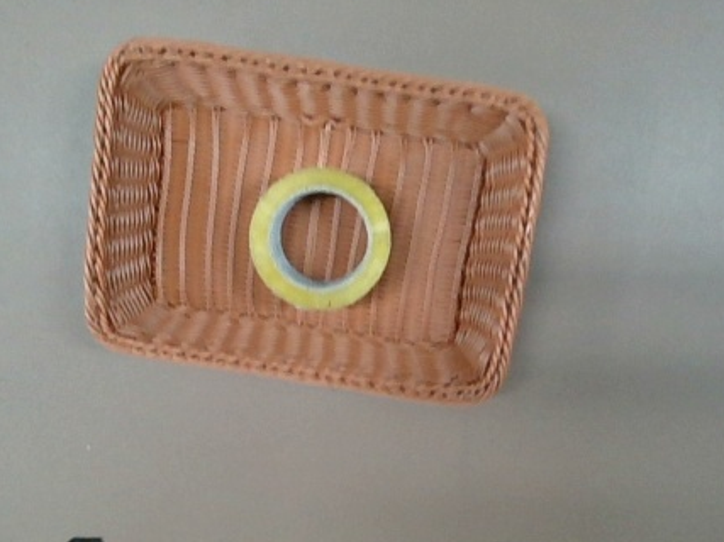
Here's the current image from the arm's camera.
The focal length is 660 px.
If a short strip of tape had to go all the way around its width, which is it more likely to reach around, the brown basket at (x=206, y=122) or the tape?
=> the tape
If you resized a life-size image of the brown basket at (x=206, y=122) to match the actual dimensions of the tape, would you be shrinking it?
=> yes
